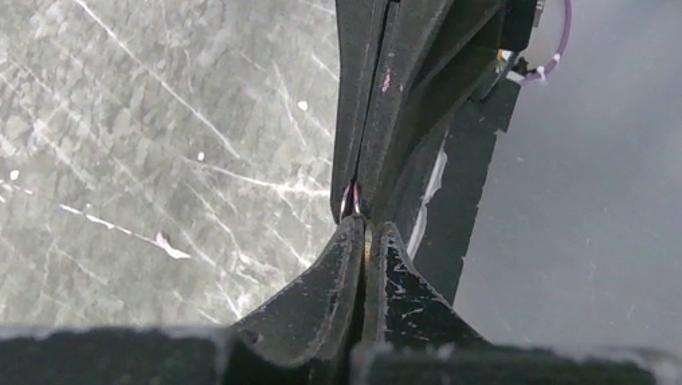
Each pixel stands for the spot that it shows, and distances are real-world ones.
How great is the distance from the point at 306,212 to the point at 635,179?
362 millimetres

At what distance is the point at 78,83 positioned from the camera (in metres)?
0.521

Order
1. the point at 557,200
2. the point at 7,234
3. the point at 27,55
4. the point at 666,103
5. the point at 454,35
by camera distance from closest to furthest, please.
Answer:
the point at 454,35, the point at 7,234, the point at 27,55, the point at 557,200, the point at 666,103

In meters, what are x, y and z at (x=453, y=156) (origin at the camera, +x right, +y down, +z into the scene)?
(0.112, -0.036, 0.565)

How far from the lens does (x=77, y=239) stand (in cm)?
47.7

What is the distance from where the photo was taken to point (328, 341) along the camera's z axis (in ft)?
0.256

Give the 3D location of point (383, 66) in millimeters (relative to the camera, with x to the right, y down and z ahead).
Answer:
(11, -32, 145)

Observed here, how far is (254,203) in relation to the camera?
515mm

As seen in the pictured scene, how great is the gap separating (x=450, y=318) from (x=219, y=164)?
453 millimetres

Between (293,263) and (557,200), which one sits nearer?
(293,263)

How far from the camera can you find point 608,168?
600mm

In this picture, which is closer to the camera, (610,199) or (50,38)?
(50,38)

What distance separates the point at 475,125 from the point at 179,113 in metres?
0.287

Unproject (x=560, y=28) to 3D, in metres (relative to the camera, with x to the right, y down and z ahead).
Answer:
(0.261, -0.194, 0.656)

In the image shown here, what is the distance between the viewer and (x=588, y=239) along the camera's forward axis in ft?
1.854

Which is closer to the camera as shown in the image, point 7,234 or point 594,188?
point 7,234

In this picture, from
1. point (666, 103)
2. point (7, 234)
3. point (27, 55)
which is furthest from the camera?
point (666, 103)

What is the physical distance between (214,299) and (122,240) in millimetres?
87

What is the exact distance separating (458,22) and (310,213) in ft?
1.212

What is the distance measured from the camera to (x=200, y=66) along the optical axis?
1.806ft

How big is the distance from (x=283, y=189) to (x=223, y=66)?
13.5 centimetres

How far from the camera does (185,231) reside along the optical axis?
0.495 m

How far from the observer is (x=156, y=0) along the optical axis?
56.5 cm
